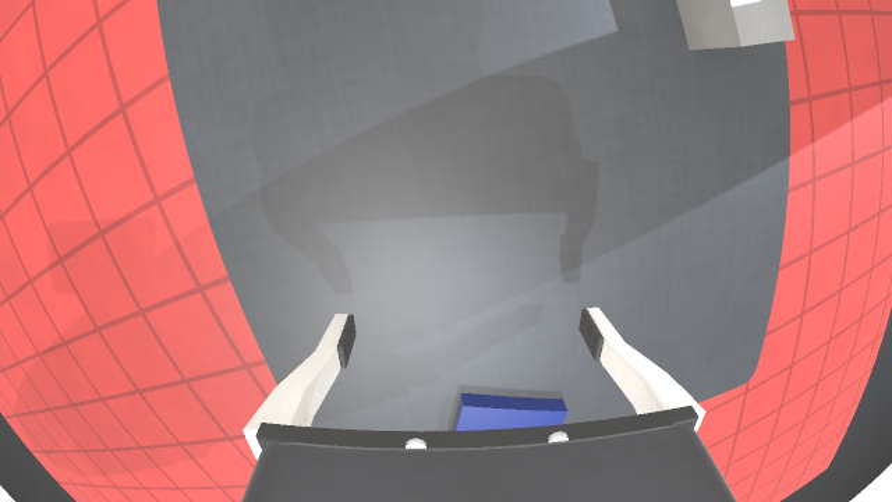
[request] What lateral offset do the fingertips have to make up to be aligned with the block at (735, 23)?
1. right: 93 mm
2. left: 93 mm
[reply] 1.
[request] From fingertips to the spot at (506, 64), what's the distance?
1. 100 mm
2. 49 mm
3. 23 mm
[reply] 1.
[request] The spot at (301, 151) relative to the end effector axis, up/down, as seen from the wrist camera?
1. down: 66 mm
2. up: 66 mm
[reply] 2.
[request] How much does the wrist need to advance for the fingertips to be even with the spot at (271, 32) (mm)?
[reply] 19 mm.
[request] What's the distance to the block at (735, 23) from the camera position?
1. 224 mm
2. 103 mm
[reply] 2.
[request] How far apart sideways are the gripper tips and the spot at (271, 32), and in what direction?
1. right: 76 mm
2. left: 76 mm
[reply] 2.
[request] Report the depth value at the spot at (301, 151).
1. 148 mm
2. 89 mm
3. 247 mm
4. 54 mm
[reply] 1.
[request] Should the TCP slide left or right to align with the spot at (301, 151)?
1. right
2. left
[reply] 2.
